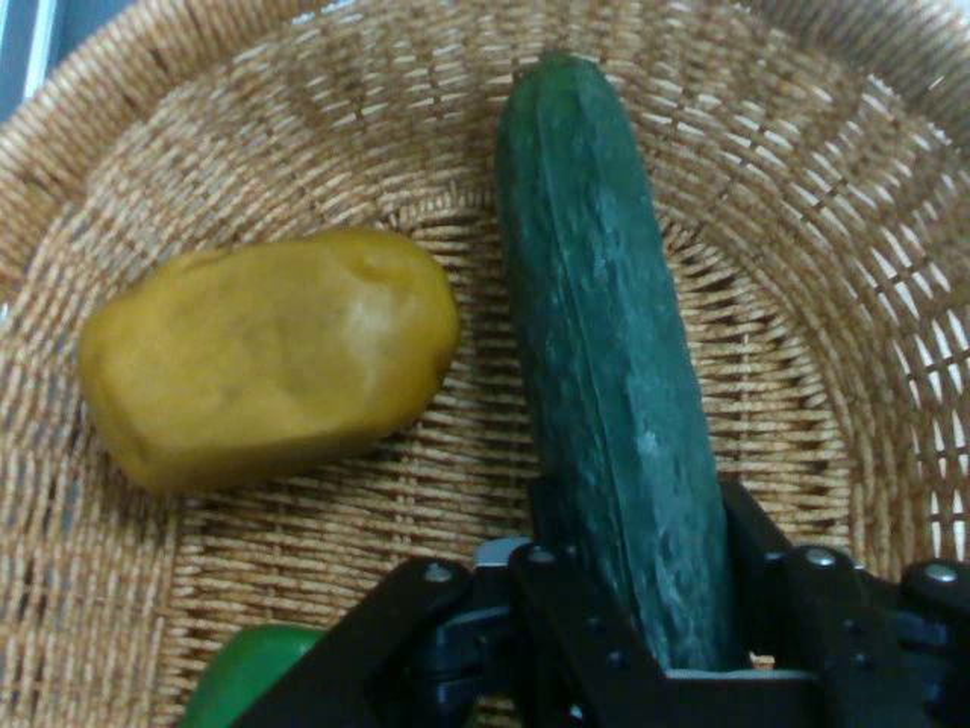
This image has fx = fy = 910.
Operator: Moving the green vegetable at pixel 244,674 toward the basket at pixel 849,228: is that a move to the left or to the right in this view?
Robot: Right
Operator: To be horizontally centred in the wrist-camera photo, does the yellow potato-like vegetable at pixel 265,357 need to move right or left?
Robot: Right
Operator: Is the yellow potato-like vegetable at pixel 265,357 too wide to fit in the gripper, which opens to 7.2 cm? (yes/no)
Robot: No
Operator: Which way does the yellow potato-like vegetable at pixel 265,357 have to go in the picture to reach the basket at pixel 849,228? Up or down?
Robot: Up
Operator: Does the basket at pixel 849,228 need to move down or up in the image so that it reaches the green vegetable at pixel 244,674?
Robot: Down
